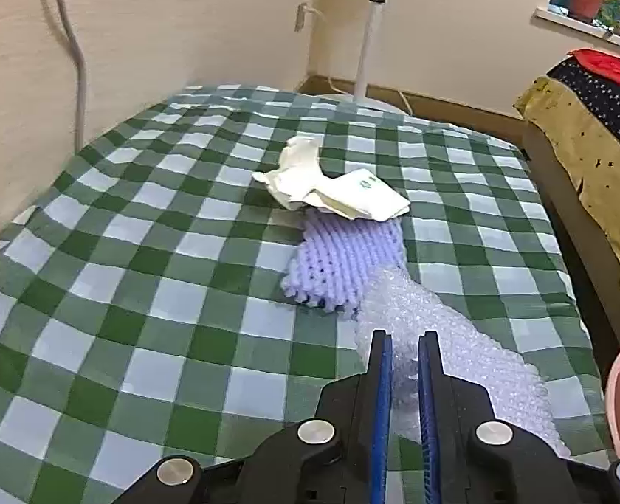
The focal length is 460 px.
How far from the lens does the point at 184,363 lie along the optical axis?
25.4cm

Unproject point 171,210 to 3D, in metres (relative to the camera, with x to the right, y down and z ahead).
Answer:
(-0.116, -0.033, 0.365)

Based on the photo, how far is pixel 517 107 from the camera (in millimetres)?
1154

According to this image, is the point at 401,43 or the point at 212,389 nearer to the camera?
the point at 212,389

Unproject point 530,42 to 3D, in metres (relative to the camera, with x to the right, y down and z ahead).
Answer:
(0.750, -0.748, 1.346)

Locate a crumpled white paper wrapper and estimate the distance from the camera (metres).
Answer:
[333,187], 0.358 metres

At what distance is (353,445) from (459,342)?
0.075 metres

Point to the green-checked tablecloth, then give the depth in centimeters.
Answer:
(59, 266), 28.6 centimeters

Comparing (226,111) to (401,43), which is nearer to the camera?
(226,111)

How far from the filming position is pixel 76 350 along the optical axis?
0.243 meters

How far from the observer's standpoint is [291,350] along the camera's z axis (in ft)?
0.891

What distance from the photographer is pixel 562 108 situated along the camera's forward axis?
90.0 centimetres

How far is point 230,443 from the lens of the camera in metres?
0.218

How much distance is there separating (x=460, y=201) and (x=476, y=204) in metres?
0.017

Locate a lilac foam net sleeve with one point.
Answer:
(344,259)

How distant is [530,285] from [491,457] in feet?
0.949

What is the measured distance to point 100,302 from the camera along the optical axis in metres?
0.276

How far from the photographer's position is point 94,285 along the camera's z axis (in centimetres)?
28.4

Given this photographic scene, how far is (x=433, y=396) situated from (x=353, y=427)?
0.019m

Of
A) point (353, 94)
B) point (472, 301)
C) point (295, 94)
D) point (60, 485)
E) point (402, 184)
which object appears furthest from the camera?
point (353, 94)
